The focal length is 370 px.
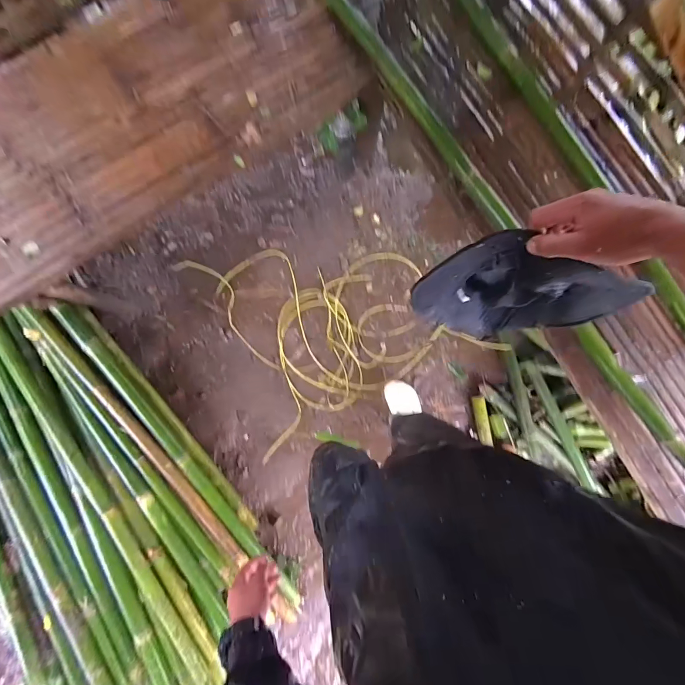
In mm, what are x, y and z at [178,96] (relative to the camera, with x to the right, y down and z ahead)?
(-451, -679, 1010)

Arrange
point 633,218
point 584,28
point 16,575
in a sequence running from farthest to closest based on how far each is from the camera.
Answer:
point 16,575 > point 584,28 > point 633,218

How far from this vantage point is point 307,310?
1.452 meters

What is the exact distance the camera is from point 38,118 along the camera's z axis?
99.7cm

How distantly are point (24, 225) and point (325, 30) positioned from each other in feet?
3.245

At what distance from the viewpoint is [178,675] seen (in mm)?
1161

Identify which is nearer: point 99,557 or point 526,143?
point 526,143

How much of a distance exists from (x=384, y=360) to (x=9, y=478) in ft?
4.340

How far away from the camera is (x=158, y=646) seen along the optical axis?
1.137 meters

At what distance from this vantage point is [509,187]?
978 mm

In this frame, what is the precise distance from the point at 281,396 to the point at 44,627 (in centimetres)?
100.7

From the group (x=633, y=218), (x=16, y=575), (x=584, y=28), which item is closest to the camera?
(x=633, y=218)

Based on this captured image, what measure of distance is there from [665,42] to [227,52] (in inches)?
41.02

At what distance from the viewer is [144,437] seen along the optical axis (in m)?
1.193

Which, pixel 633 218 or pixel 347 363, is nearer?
pixel 633 218

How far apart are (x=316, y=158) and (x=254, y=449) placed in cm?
120.7

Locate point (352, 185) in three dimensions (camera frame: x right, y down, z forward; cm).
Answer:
(4.2, -64.0, 149.5)

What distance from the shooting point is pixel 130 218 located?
1008 millimetres

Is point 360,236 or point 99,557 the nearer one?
point 99,557

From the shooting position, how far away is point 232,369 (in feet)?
4.738

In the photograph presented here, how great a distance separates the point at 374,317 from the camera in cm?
145.7

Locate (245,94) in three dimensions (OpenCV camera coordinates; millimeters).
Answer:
(-265, -679, 1002)

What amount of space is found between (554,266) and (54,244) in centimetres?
116.5
